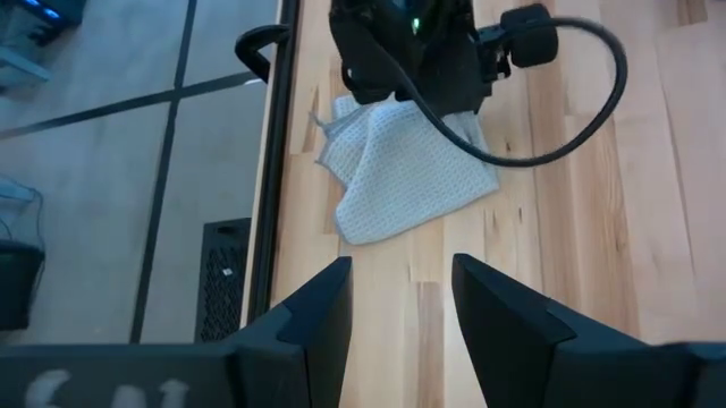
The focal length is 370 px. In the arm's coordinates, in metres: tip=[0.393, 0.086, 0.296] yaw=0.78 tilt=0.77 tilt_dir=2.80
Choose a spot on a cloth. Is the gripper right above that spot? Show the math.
Cloth: pixel (410, 177)
Going straight down, the gripper lands at: (494, 314)
Offset right in the picture ≈ -0.079 m
Offset up in the picture ≈ 0.162 m
Picture right, in the arm's axes = (cos(yaw), sin(yaw)) = (cos(0.78), sin(0.78)) = (0.711, 0.703)
Picture up, in the arm's axes = (-sin(yaw), cos(yaw)) = (-0.703, 0.711)
Move = offset right × picture right + offset up × picture up = -0.079 × (0.711, 0.703) + 0.162 × (-0.703, 0.711) = (-0.170, 0.060) m
New position = tip + move = (0.393, 0.086) + (-0.170, 0.060) = (0.223, 0.146) m
Distance to move = √((-0.170)² + 0.060²) = 0.180 m
Lined up (within 0.02 m)? 0.180 ≥ 0.02, so no
